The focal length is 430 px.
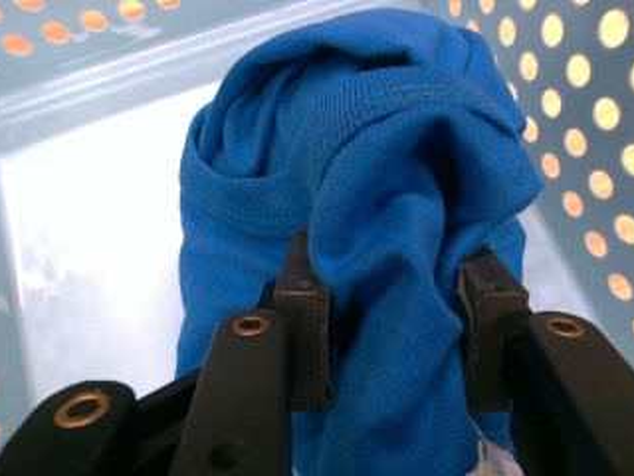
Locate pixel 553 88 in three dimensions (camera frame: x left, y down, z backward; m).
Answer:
(-0.074, -0.046, -0.128)

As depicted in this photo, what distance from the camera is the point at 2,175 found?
0.181m

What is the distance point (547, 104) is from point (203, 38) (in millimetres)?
144

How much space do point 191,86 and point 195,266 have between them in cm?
9.9

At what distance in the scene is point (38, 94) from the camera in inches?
7.46

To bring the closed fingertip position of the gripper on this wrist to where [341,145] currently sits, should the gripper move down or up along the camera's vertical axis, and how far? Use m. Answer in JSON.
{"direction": "up", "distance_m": 0.024}

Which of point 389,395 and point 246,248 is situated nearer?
point 389,395

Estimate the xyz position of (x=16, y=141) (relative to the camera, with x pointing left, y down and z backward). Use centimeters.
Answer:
(12.3, -4.0, -18.5)

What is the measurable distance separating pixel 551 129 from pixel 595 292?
0.189 ft

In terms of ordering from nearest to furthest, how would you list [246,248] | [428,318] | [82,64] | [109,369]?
[428,318], [246,248], [109,369], [82,64]

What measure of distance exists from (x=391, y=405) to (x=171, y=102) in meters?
0.160

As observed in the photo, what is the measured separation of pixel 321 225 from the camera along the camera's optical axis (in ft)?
0.251

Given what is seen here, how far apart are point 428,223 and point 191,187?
0.072m

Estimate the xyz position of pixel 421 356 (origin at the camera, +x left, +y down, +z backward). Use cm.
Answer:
(-1.8, 2.1, -7.4)

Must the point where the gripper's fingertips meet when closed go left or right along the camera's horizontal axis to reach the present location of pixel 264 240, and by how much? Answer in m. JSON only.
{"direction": "left", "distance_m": 0.031}

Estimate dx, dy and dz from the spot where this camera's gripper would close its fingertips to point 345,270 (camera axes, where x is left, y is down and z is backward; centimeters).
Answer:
(1.2, -0.2, 3.5)

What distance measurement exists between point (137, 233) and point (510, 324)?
0.142 metres

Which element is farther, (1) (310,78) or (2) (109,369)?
(2) (109,369)

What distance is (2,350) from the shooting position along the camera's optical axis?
0.493ft

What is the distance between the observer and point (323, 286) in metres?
0.079

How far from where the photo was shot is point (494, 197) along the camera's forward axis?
0.079 m

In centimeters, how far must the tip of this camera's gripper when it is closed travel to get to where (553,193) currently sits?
7.7

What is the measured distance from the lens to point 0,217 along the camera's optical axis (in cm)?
17.4

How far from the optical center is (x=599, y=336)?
6.6cm

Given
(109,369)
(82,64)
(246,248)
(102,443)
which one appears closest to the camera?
(102,443)

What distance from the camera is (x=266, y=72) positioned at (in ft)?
0.320

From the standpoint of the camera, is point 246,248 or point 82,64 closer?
point 246,248
